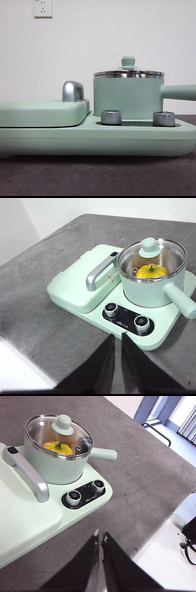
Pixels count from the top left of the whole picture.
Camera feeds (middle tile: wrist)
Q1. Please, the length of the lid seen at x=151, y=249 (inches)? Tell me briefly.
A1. around 5.9 in

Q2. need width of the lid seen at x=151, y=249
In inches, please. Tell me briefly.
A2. It's about 3.7 in across.

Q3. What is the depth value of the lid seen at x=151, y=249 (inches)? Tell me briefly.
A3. The camera is 15.4 in from the lid seen at x=151, y=249.

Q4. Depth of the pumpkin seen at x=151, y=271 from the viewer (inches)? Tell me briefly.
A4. Somewhere near 17.4 in.

